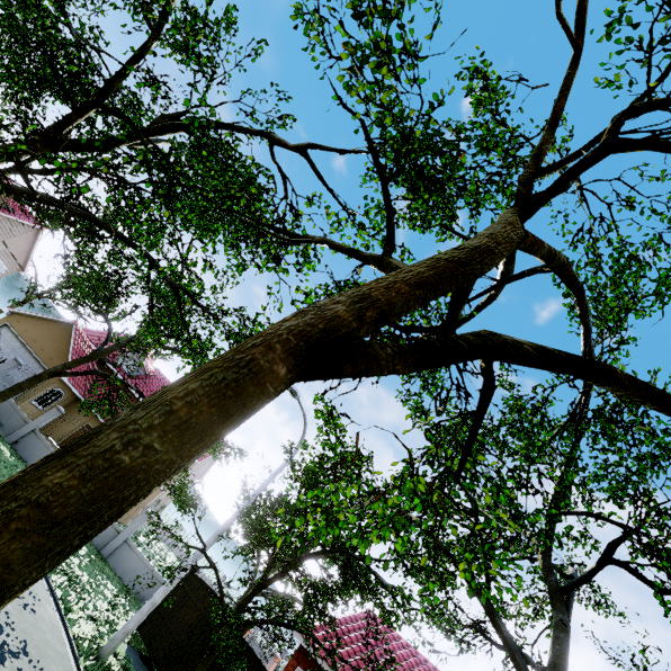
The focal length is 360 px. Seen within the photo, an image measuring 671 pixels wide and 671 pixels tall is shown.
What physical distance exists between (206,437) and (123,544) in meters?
20.6

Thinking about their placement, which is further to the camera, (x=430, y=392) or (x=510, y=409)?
(x=430, y=392)

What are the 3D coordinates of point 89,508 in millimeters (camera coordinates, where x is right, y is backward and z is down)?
(-1182, -1763, 829)

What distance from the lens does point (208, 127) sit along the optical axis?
20.8 feet

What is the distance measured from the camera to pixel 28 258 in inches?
1344

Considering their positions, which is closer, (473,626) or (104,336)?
(473,626)

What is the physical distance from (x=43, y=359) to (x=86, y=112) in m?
20.7

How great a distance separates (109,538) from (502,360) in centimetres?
2130

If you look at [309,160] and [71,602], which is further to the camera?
[71,602]

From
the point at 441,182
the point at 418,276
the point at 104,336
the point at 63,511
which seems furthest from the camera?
the point at 104,336

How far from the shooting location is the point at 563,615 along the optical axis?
8.62 metres

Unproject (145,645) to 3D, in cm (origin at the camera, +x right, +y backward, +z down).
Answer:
(-667, -1292, 1091)

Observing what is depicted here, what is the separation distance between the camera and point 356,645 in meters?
16.8

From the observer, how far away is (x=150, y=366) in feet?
108

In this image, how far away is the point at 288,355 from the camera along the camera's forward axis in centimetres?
236

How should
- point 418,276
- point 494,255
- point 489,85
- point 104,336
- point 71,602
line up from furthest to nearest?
1. point 104,336
2. point 71,602
3. point 489,85
4. point 494,255
5. point 418,276

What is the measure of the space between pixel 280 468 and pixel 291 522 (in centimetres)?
800

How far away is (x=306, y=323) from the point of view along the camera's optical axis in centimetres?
250

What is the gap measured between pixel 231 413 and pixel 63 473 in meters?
0.81

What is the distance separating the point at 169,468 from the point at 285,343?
962 millimetres

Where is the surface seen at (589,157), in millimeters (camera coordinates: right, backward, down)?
(3220, -4488, -2267)

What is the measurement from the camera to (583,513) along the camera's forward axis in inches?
402

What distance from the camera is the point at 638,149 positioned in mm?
4444
